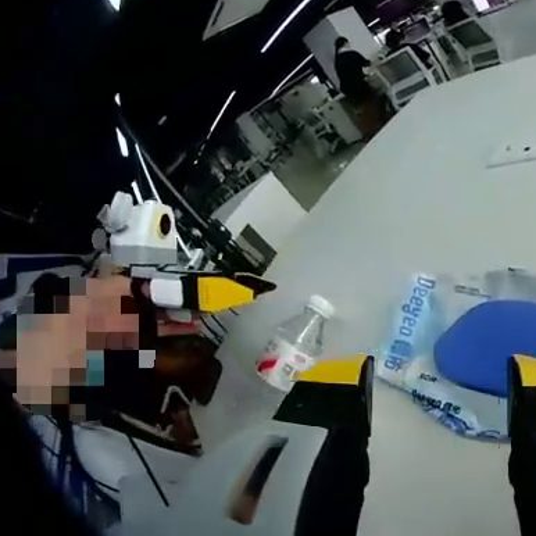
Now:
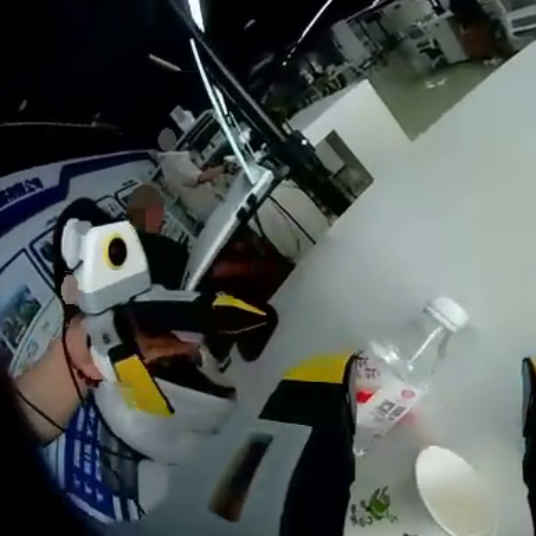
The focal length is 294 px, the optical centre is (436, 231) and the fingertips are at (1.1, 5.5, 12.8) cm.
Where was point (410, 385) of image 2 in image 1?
[300, 351]
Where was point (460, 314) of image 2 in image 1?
[326, 305]
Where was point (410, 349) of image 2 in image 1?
[298, 330]
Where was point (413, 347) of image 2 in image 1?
[299, 329]
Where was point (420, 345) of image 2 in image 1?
[305, 327]
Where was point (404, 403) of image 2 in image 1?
[299, 367]
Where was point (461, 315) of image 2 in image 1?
[328, 306]
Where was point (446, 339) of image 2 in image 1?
[322, 324]
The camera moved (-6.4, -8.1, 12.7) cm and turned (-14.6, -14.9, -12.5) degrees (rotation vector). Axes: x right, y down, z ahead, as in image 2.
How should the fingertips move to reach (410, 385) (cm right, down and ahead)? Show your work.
Same point in image 1: (300, 351)
Lens distortion: large, but it mostly cancels out here
With the camera's turn undone = (300, 351) rotated by (14.6, 14.9, 12.5) degrees = (377, 245)
Parallax in y = 245 - 385 = -140 px
Pixels from centre = 245 - 231 = 14 px
Depth = (focal length × move down - pixels from centre × move ahead) / parallax = (294 × (-8.1) - 14 × 12.7) / (-140) = (-2381.4 - 177.8) / (-140) = -2559.2 / (-140) = 18.3 cm
Right of the camera ≈ -1.8 cm
Down from the camera ≈ 10.7 cm
From the fingertips = (right, down, depth) - fingertips = (-1.8, 10.7, 18.3) - (1.1, 5.5, 12.8) = (-2.9, 5.2, 5.5) cm
If I closed now, would that point be between the fingertips? no
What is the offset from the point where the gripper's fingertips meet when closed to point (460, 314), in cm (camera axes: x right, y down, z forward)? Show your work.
Same point in image 1: (326, 305)
Lens distortion: small
With the camera's turn undone = (326, 305) rotated by (14.6, 14.9, 12.5) degrees = (404, 211)
Parallax in y = 211 - 314 = -103 px
Pixels from centre = 211 - 231 = -20 px
Depth = (focal length × move down - pixels from centre × move ahead) / parallax = (294 × (-8.1) - (-20) × 12.7) / (-103) = (-2381.4 - (-254)) / (-103) = -2127.4 / (-103) = 20.7 cm
Right of the camera ≈ 1.7 cm
Down from the camera ≈ 6.0 cm
From the fingertips = (right, down, depth) - fingertips = (1.7, 6.0, 20.7) - (1.1, 5.5, 12.8) = (0.6, 0.5, 7.9) cm
If I closed now, would that point be between the fingertips? no
